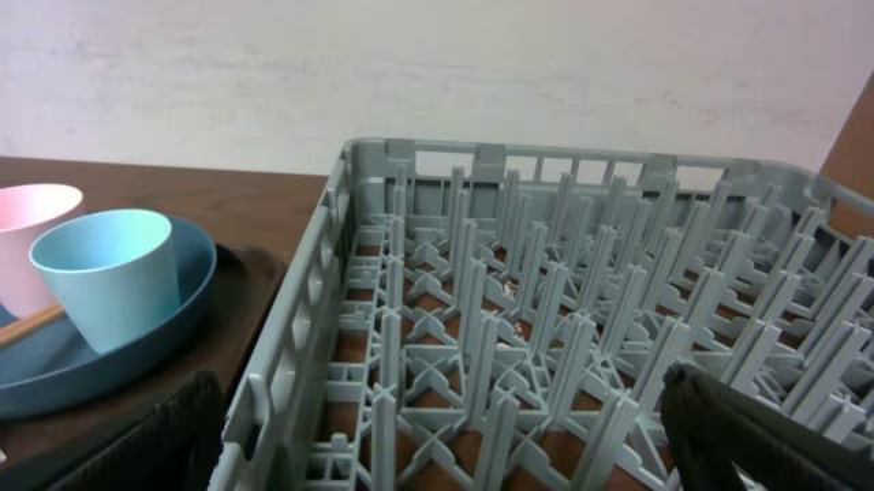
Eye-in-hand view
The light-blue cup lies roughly 262 mm from the fingertips.
